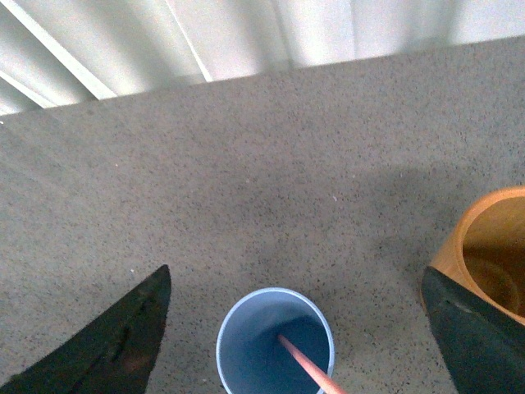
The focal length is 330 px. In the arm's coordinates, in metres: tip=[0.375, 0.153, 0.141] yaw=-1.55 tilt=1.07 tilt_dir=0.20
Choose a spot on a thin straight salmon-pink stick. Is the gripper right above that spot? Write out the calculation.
Thin straight salmon-pink stick: pixel (323, 382)
Where the gripper would land: (349, 349)
Offset right in the image ≈ -0.007 m
Offset up in the image ≈ -0.027 m
Image right, in the arm's axes = (cos(yaw), sin(yaw)) = (cos(-1.55), sin(-1.55)) = (0.021, -1.000)
Image up, in the arm's axes = (-sin(yaw), cos(yaw)) = (1.000, 0.021)
Move = offset right × image right + offset up × image up = -0.007 × (0.021, -1.000) + (-0.027) × (1.000, 0.021) = (-0.027, 0.006) m
Target = tip + move = (0.375, 0.153) + (-0.027, 0.006) = (0.348, 0.159) m
Distance to move = √((-0.027)² + 0.006²) = 0.028 m
Lined up (within 0.02 m)? 0.028 ≥ 0.02, so no
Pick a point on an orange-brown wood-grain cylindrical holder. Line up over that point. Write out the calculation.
Orange-brown wood-grain cylindrical holder: pixel (496, 277)
Where the gripper would land: (349, 349)
Offset right in the image ≈ 0.125 m
Offset up in the image ≈ 0.051 m
Image right, in the arm's axes = (cos(yaw), sin(yaw)) = (cos(-1.55), sin(-1.55)) = (0.021, -1.000)
Image up, in the arm's axes = (-sin(yaw), cos(yaw)) = (1.000, 0.021)
Move = offset right × image right + offset up × image up = 0.125 × (0.021, -1.000) + 0.051 × (1.000, 0.021) = (0.054, -0.124) m
Target = tip + move = (0.375, 0.153) + (0.054, -0.124) = (0.429, 0.029) m
Distance to move = √(0.054² + (-0.124)²) = 0.135 m
Lined up before moving (within 0.02 m)? 0.135 ≥ 0.02, so no
